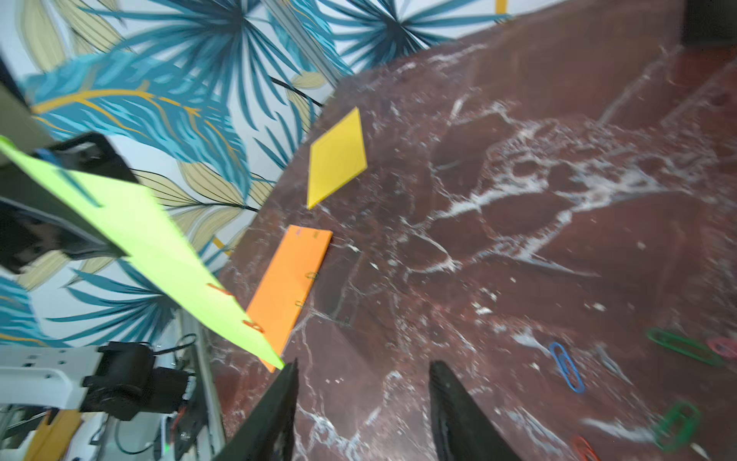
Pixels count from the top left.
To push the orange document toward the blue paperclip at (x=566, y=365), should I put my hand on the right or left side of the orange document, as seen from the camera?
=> Left.
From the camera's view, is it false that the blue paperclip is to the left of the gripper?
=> Yes.
